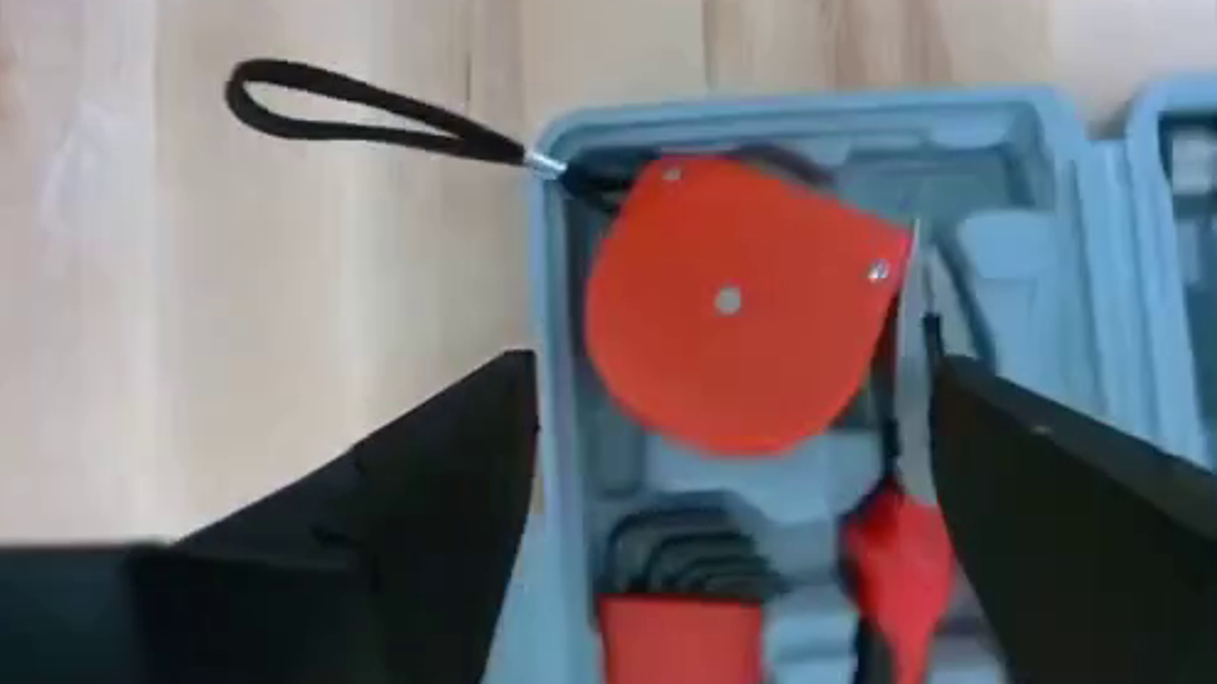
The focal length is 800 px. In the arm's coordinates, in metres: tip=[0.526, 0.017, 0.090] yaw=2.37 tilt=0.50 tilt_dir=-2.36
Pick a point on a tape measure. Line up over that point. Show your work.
Tape measure: at (736, 306)
Spot straight below the gripper: (718, 389)
Gap right in the image ~ 0.004 m
Gap up in the image ~ 0.017 m
Image right, in the arm's axes = (cos(yaw), sin(yaw)) = (cos(2.37), sin(2.37)) = (-0.717, 0.697)
Image up, in the arm's axes = (-sin(yaw), cos(yaw)) = (-0.697, -0.717)
Move = gap right * image right + gap up * image up = 0.004 * (-0.717, 0.697) + 0.017 * (-0.697, -0.717) = (-0.015, -0.009) m
New position = tip + move = (0.526, 0.017) + (-0.015, -0.009) = (0.511, 0.008) m
Distance to move = sqrt((-0.015)**2 + (-0.009)**2) = 0.017 m
Lined up to begin with (within 0.02 m)? 0.017 < 0.02, so yes
